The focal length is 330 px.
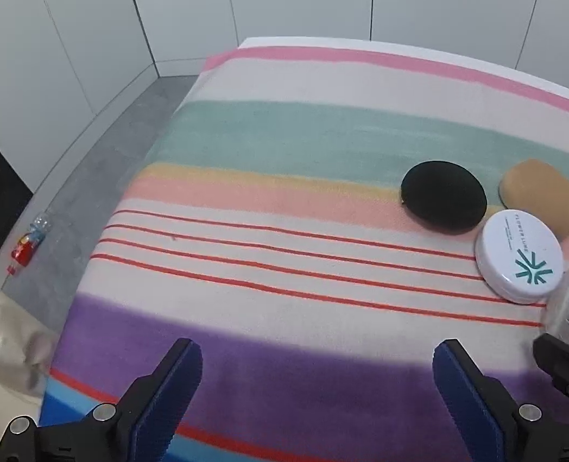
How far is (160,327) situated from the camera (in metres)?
0.17

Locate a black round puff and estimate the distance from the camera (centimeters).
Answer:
(444, 202), 18.1 centimeters

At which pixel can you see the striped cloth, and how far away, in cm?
[320,278], 17.2 cm

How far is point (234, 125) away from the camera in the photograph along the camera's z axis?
254 millimetres

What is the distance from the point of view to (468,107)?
0.25 meters

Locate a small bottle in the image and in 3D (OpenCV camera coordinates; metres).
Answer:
[29,246], at (-0.786, 0.030, 0.802)

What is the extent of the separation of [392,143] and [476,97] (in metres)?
0.12

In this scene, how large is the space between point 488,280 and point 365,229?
0.249ft

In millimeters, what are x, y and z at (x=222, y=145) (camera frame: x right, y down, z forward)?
(-47, -64, 241)

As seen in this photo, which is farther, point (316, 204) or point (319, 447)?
point (316, 204)

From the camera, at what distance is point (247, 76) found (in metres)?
0.30

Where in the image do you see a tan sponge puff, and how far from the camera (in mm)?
(541, 195), 170 mm

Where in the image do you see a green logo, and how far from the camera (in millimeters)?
(520, 262), 145 millimeters

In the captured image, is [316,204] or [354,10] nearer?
[316,204]

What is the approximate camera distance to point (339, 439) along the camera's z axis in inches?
4.94

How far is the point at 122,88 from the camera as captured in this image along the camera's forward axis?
1134 mm

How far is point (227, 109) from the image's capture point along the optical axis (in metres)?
0.27

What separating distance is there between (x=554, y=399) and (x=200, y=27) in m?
1.35

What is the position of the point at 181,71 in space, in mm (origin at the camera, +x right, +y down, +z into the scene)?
(-448, -676, 1253)

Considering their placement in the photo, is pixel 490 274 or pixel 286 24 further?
pixel 286 24

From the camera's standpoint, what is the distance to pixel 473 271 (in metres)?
0.16

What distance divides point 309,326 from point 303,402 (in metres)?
0.04
